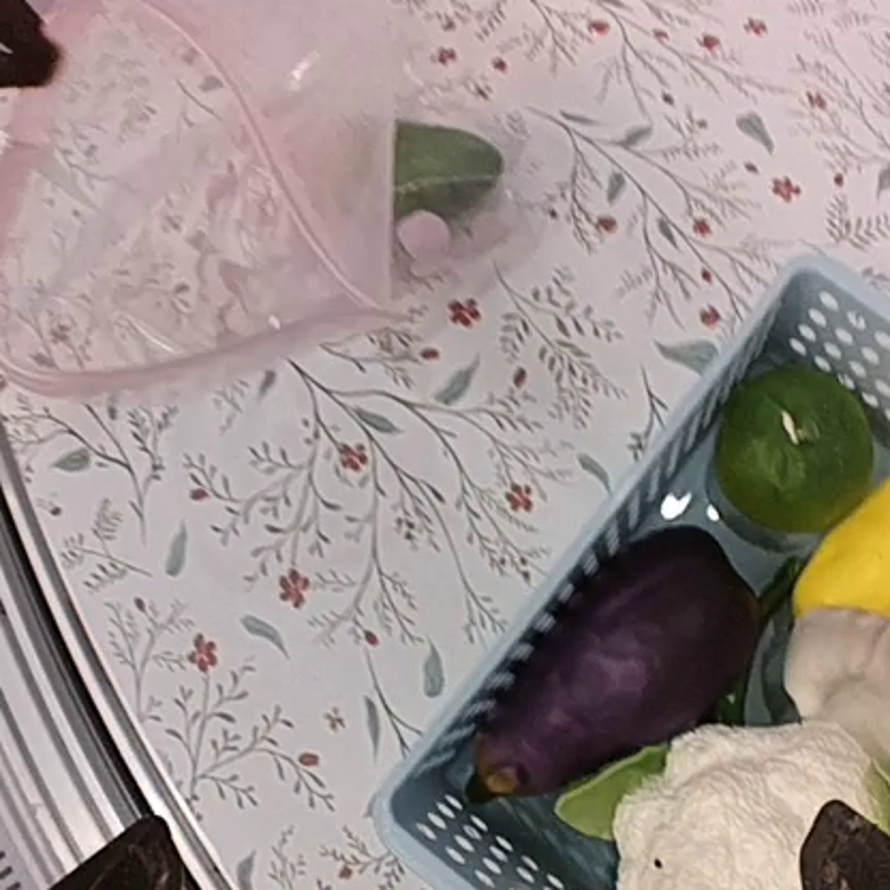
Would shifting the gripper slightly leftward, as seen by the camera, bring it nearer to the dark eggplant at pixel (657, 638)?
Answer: no
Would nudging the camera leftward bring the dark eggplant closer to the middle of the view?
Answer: no
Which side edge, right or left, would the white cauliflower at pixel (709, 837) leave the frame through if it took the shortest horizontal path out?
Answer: right
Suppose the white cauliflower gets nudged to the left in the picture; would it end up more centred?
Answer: yes
